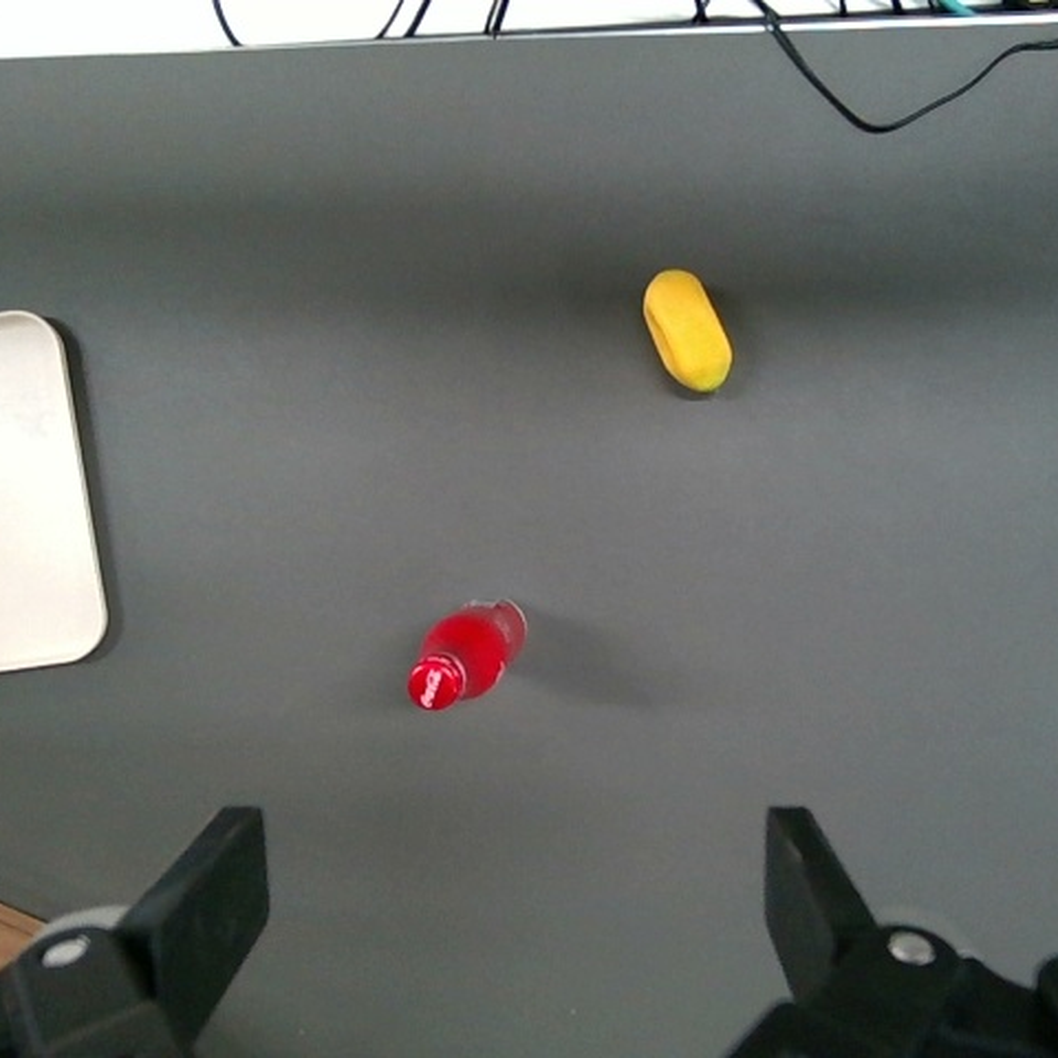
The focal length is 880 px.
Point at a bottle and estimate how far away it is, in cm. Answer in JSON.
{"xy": [463, 657], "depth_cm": 50.8}
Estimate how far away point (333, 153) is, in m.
0.644
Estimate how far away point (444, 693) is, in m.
0.484
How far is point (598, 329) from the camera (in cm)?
63.4
